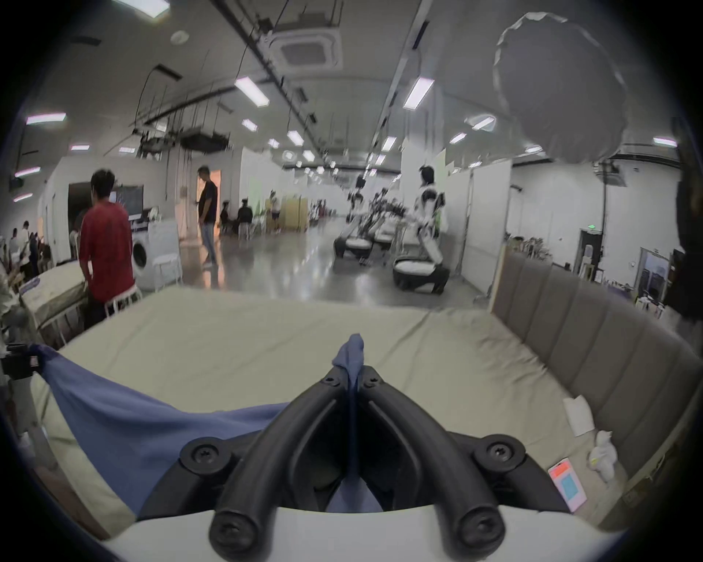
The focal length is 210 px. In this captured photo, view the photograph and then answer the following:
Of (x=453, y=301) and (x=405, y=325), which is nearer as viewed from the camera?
(x=405, y=325)

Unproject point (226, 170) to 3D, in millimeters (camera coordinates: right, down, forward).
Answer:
(-4300, -3829, 5714)

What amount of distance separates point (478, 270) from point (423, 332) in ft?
8.017

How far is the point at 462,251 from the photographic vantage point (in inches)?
124.02

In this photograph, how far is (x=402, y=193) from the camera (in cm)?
566.6

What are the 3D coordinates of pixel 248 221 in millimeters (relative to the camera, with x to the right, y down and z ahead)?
(-3163, -1828, 5779)

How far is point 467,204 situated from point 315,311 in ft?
10.424

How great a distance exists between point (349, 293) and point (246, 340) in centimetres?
180.1

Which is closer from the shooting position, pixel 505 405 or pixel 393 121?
pixel 505 405

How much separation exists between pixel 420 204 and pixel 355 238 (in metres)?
1.910

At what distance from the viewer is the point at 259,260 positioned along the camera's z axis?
3.679 meters

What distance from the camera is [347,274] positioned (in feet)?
10.296

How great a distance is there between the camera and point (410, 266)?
251.2 cm

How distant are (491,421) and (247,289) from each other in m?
2.566

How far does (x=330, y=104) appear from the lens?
5.655 metres

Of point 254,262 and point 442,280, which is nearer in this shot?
point 442,280

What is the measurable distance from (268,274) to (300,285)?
28.93 inches

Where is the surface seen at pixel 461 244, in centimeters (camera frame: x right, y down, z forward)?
(186.2, -61.6, 317.0)

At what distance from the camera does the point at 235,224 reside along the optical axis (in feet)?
19.840

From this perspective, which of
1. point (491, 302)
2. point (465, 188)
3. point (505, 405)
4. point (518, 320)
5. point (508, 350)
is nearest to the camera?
point (505, 405)

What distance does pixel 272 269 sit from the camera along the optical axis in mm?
3195

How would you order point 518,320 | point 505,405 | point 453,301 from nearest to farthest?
point 505,405 → point 518,320 → point 453,301

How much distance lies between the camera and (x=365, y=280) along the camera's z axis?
290.6cm
